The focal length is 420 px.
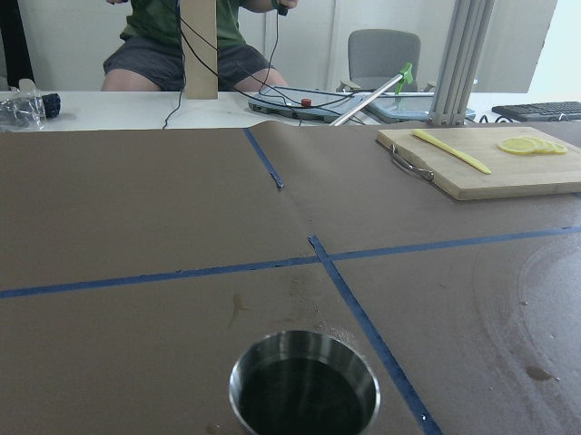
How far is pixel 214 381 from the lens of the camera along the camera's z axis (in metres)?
0.272

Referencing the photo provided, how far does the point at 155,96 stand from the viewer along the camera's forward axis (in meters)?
1.264

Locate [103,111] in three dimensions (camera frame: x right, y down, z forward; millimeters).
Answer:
(-494, -287, 1108)

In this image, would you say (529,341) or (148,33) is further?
(148,33)

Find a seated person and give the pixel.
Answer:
(173, 45)

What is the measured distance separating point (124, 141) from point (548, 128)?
820mm

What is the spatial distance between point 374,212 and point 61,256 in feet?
1.070

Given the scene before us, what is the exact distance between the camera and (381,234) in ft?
1.474

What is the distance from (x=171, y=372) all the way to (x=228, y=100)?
1.116m

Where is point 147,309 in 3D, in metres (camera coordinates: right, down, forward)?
(-0.111, 0.069, 0.325)

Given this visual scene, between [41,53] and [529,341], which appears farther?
[41,53]

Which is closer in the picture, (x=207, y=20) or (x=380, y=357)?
(x=380, y=357)

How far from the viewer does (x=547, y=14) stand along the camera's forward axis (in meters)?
2.239

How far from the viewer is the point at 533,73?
7.766ft

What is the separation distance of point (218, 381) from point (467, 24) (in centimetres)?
72.6

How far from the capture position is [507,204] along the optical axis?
53.3 cm

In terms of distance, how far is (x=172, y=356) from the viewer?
0.287m

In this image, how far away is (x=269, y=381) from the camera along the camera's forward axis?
193 millimetres
